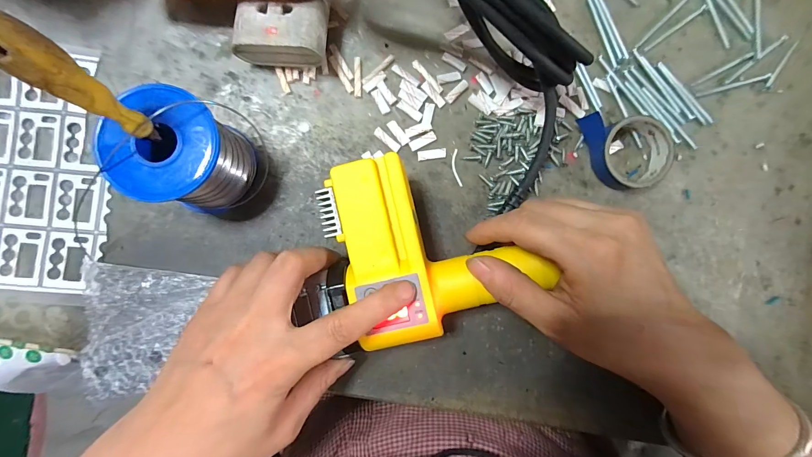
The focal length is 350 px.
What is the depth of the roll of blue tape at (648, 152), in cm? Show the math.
Endpoints: (584, 143), (674, 143)
Actual span ≈ 6.7 cm
Apparent span = 674 - 584 = 90 px
Distance = focal length × actual span / apparent span = 350 × 6.7 / 90 = 26.1 cm
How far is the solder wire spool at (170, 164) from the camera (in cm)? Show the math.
Endpoints: (95, 148), (258, 148)
Actual span ≈ 10.3 cm
Apparent span = 258 - 95 = 163 px
Distance = focal length × actual span / apparent span = 350 × 10.3 / 163 = 22.1 cm
